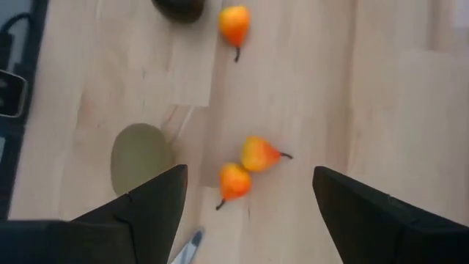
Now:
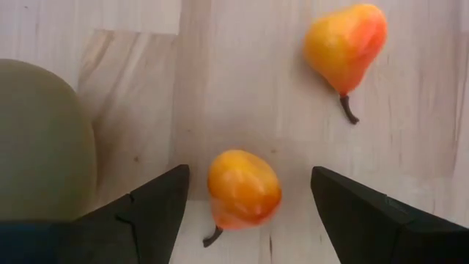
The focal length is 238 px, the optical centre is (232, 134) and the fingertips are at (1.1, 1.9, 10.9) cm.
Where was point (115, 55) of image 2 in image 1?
[178, 115]
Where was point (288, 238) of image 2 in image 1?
[258, 207]
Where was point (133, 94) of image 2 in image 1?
[186, 133]
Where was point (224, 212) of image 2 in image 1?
[227, 191]
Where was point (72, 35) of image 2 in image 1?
[159, 106]
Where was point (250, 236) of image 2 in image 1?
[239, 204]
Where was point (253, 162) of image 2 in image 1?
[238, 168]
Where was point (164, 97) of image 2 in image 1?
[200, 136]
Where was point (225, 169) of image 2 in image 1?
[226, 170]
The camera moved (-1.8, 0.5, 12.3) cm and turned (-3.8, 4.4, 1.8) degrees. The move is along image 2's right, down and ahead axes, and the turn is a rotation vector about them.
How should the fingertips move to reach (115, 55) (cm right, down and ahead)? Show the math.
Same point in image 1: (178, 115)
Lens distortion: small
With the camera's turn undone = (178, 115) rotated by (3.8, -4.4, -1.8) degrees = (157, 100)
Shift in y = 100 - 55 = 45 px
Pixels from centre = 100 - 134 = -34 px
Depth = (focal length * move down - pixels from centre * move ahead) / shift = (238 * 0.5 - (-34) * 12.3) / 45 = (119 - (-418.2)) / 45 = 537.2 / 45 = 11.9 cm
Right of the camera = (x - centre x) * depth / focal length = (115 - 232) * 11.9 / 238 = -5.8 cm
Down from the camera = (y - centre y) * depth / focal length = (55 - 134) * 11.9 / 238 = -4.0 cm
Offset = (right, down, depth) - fingertips = (-5.8, -4.0, 11.9) - (1.1, 1.9, 10.9) = (-6.9, -5.9, 1.0) cm
If I closed now, would that point be between the fingertips? no
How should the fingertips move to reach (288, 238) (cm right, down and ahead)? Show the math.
Same point in image 1: (258, 207)
Lens distortion: small
With the camera's turn undone = (258, 207) rotated by (3.8, -4.4, -1.8) degrees = (241, 189)
Shift in y = 189 - 238 = -49 px
Pixels from centre = 189 - 134 = 55 px
Depth = (focal length * move down - pixels from centre * move ahead) / shift = (238 * 0.5 - 55 * 12.3) / (-49) = (119 - 676.5) / (-49) = -557.5 / (-49) = 11.4 cm
Right of the camera = (x - centre x) * depth / focal length = (288 - 232) * 11.4 / 238 = 2.7 cm
Down from the camera = (y - centre y) * depth / focal length = (238 - 134) * 11.4 / 238 = 5.0 cm
Offset = (right, down, depth) - fingertips = (2.7, 5.0, 11.4) - (1.1, 1.9, 10.9) = (1.6, 3.1, 0.5) cm
If I closed now, would that point be between the fingertips? no
